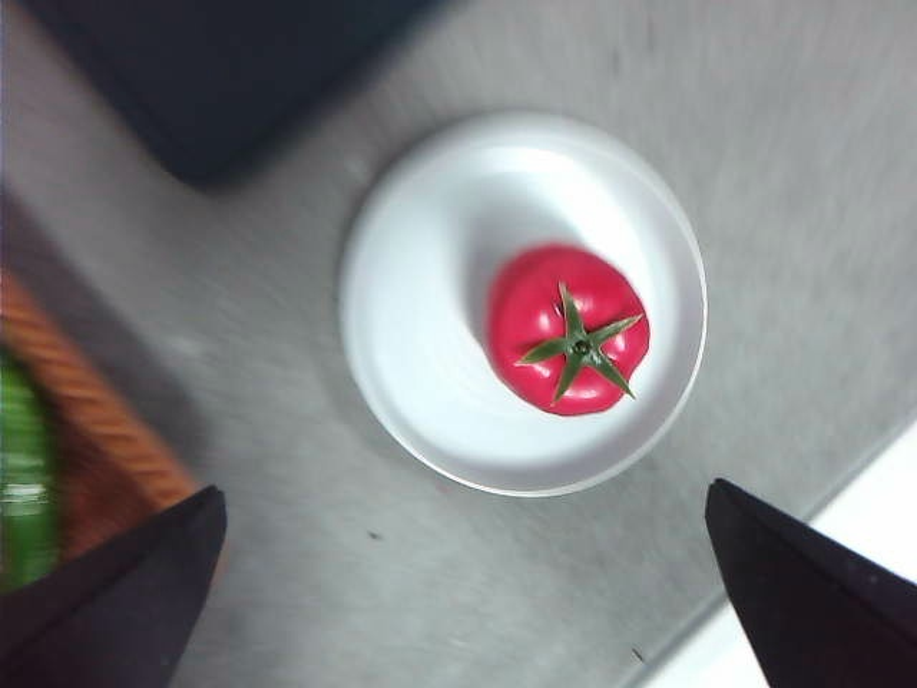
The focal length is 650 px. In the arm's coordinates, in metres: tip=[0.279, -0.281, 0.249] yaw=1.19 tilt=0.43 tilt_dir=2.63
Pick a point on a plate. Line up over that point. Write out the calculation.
Plate: pixel (502, 185)
Going straight down, the gripper lands at: (447, 430)
Gap right in the image ≈ 0.029 m
Gap up in the image ≈ 0.126 m
Image right, in the arm's axes = (cos(yaw), sin(yaw)) = (cos(1.19), sin(1.19)) = (0.372, 0.928)
Image up, in the arm's axes = (-sin(yaw), cos(yaw)) = (-0.928, 0.372)
Move = gap right × image right + gap up × image up = 0.029 × (0.372, 0.928) + 0.126 × (-0.928, 0.372) = (-0.106, 0.074) m
Target = tip + move = (0.279, -0.281) + (-0.106, 0.074) = (0.173, -0.207) m
Distance to move = √((-0.106)² + 0.074²) = 0.129 m
Already lined up (within 0.02 m)? 0.129 ≥ 0.02, so no
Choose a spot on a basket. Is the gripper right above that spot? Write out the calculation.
Basket: pixel (148, 479)
Going straight down, the gripper lands at: (447, 430)
Gap right in the image ≈ -0.126 m
Gap up in the image ≈ -0.015 m
Image right, in the arm's axes = (cos(yaw), sin(yaw)) = (cos(1.19), sin(1.19)) = (0.372, 0.928)
Image up, in the arm's axes = (-sin(yaw), cos(yaw)) = (-0.928, 0.372)
Move = gap right × image right + gap up × image up = -0.126 × (0.372, 0.928) + (-0.015) × (-0.928, 0.372) = (-0.033, -0.123) m
Target = tip + move = (0.279, -0.281) + (-0.033, -0.123) = (0.246, -0.404) m
Distance to move = √((-0.033)² + (-0.123)²) = 0.127 m
Lined up (within 0.02 m)? 0.127 ≥ 0.02, so no
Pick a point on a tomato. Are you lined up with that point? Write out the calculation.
Tomato: pixel (568, 326)
Going straight down, the gripper lands at: (447, 430)
Gap right in the image ≈ 0.051 m
Gap up in the image ≈ 0.048 m
Image right, in the arm's axes = (cos(yaw), sin(yaw)) = (cos(1.19), sin(1.19)) = (0.372, 0.928)
Image up, in the arm's axes = (-sin(yaw), cos(yaw)) = (-0.928, 0.372)
Move = gap right × image right + gap up × image up = 0.051 × (0.372, 0.928) + 0.048 × (-0.928, 0.372) = (-0.026, 0.065) m
Target = tip + move = (0.279, -0.281) + (-0.026, 0.065) = (0.253, -0.216) m
Distance to move = √((-0.026)² + 0.065²) = 0.070 m
Lined up (within 0.02 m)? 0.070 ≥ 0.02, so no
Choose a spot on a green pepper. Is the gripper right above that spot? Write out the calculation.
Green pepper: pixel (30, 551)
Going straight down, the gripper lands at: (447, 430)
Gap right in the image ≈ -0.191 m
Gap up in the image ≈ -0.051 m
Image right, in the arm's axes = (cos(yaw), sin(yaw)) = (cos(1.19), sin(1.19)) = (0.372, 0.928)
Image up, in the arm's axes = (-sin(yaw), cos(yaw)) = (-0.928, 0.372)
Move = gap right × image right + gap up × image up = -0.191 × (0.372, 0.928) + (-0.051) × (-0.928, 0.372) = (-0.024, -0.196) m
Target = tip + move = (0.279, -0.281) + (-0.024, -0.196) = (0.255, -0.477) m
Distance to move = √((-0.024)² + (-0.196)²) = 0.197 m
Lined up (within 0.02 m)? 0.197 ≥ 0.02, so no
